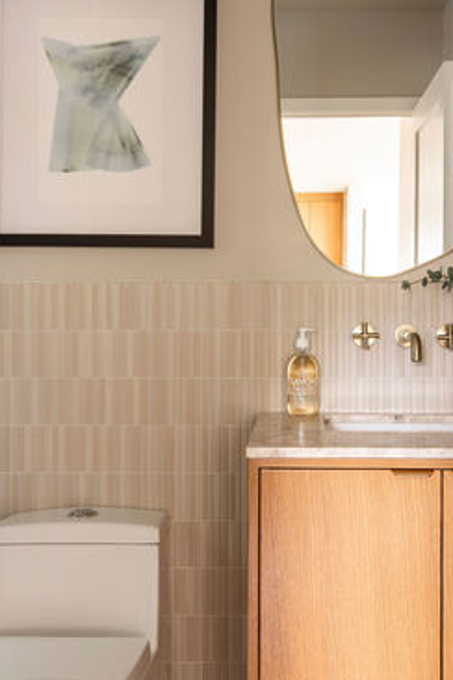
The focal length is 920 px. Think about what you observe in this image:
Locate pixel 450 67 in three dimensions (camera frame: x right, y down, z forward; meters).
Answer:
(0.53, -0.65, 2.16)

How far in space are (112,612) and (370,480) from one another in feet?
2.30

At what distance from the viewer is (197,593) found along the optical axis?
223 centimetres

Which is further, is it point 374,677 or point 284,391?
point 284,391

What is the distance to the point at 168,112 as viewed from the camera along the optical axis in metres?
2.20

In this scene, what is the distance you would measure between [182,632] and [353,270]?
3.15 feet

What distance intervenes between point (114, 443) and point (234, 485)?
12.1 inches

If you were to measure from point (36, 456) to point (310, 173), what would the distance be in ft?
3.11

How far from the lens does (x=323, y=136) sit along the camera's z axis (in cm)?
217

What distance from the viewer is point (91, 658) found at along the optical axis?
1808mm

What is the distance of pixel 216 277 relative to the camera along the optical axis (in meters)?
2.21

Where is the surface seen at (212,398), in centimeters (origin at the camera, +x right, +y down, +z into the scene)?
(-3, 14, 222)

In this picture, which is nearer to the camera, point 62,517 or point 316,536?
point 316,536

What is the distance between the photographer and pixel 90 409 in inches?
88.1

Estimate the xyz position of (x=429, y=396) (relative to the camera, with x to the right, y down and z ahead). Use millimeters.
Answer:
(486, 135, 2185)

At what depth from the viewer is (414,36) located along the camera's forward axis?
2160mm

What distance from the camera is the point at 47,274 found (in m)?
2.24

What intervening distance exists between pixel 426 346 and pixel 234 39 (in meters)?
0.86

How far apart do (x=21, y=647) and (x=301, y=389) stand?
0.81 meters

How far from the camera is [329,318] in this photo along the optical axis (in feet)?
7.20
